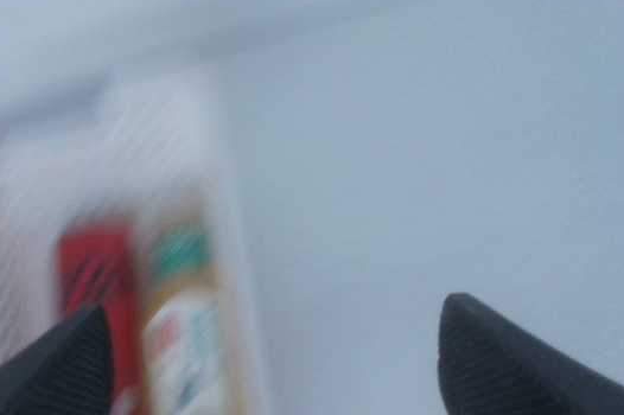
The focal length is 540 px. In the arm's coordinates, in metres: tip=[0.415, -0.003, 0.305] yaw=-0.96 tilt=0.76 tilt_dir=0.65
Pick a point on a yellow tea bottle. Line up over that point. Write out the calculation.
Yellow tea bottle: pixel (183, 337)
Where the gripper would land: (291, 390)
Gap right in the picture ≈ -0.072 m
Gap up in the picture ≈ 0.035 m
Picture right, in the arm's axes = (cos(yaw), sin(yaw)) = (cos(-0.96), sin(-0.96)) = (0.574, -0.819)
Picture up, in the arm's axes = (-sin(yaw), cos(yaw)) = (0.819, 0.574)
Move = gap right * picture right + gap up * picture up = -0.072 * (0.574, -0.819) + 0.035 * (0.819, 0.574) = (-0.013, 0.079) m
Goal = tip + move = (0.415, -0.003) + (-0.013, 0.079) = (0.402, 0.076) m
Length of the move = sqrt((-0.013)^2 + 0.079^2) = 0.080 m
Lined up before the move (within 0.02 m)? 0.080 >= 0.02, so no
